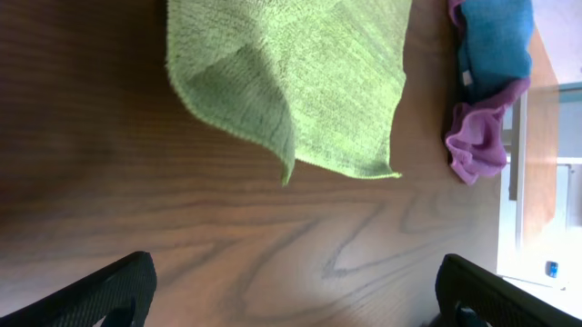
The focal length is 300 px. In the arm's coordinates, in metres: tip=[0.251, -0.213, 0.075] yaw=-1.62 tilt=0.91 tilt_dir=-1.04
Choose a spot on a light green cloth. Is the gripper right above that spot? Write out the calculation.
Light green cloth: pixel (287, 75)
Spot straight below the gripper: (171, 226)
Gap right in the picture ≈ 0.077 m
Gap up in the picture ≈ 0.094 m
Picture right, in the arm's axes = (cos(yaw), sin(yaw)) = (cos(-1.62), sin(-1.62)) = (-0.049, -0.999)
Picture up, in the arm's axes = (-sin(yaw), cos(yaw)) = (0.999, -0.049)
Move = gap right * picture right + gap up * picture up = 0.077 * (-0.049, -0.999) + 0.094 * (0.999, -0.049) = (0.090, -0.082) m
Target = tip + move = (0.251, -0.213) + (0.090, -0.082) = (0.341, -0.295) m
Length of the move = sqrt(0.090^2 + (-0.082)^2) = 0.122 m
Lined up (within 0.02 m)? 0.122 >= 0.02, so no
